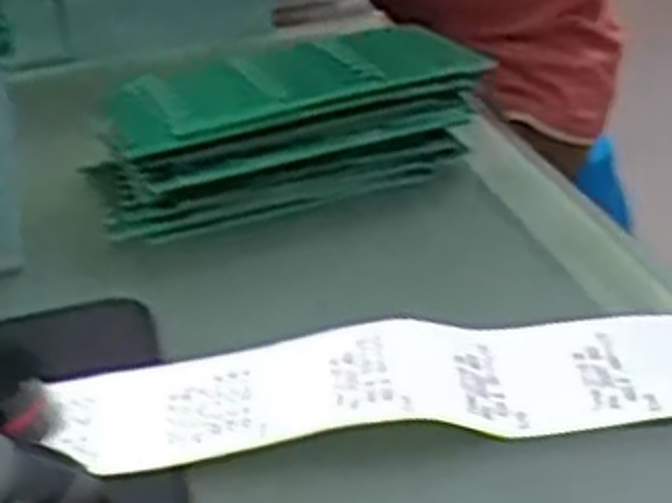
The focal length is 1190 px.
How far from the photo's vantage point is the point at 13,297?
476mm

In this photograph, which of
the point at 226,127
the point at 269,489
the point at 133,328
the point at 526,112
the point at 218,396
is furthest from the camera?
the point at 526,112

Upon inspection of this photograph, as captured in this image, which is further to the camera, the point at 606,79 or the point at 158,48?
the point at 606,79

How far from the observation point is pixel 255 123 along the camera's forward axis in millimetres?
489

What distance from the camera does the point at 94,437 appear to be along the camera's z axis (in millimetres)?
350

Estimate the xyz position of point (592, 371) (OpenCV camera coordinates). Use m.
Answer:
(0.077, 0.036, 0.359)

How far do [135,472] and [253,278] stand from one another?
0.157 meters

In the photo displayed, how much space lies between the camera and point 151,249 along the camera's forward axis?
480 mm

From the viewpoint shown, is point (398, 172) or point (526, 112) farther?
point (526, 112)

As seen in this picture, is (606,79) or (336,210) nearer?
(336,210)

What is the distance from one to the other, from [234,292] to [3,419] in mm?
161

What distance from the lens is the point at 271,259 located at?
0.480 metres

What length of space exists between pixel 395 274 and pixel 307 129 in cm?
7.0

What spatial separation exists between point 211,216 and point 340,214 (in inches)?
2.05

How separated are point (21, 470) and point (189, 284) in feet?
0.626

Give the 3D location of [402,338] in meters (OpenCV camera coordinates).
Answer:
(0.020, 0.027, 0.366)

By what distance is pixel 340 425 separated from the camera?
1.101 ft

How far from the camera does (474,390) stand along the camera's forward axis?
13.91 inches

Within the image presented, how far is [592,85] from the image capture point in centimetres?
108.3

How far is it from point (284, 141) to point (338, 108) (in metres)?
0.026

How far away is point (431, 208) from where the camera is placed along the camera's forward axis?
486mm

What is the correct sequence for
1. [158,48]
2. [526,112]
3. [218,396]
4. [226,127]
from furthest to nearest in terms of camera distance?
[526,112]
[158,48]
[226,127]
[218,396]

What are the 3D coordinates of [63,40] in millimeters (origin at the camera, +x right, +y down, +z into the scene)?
(-171, -133, 745)
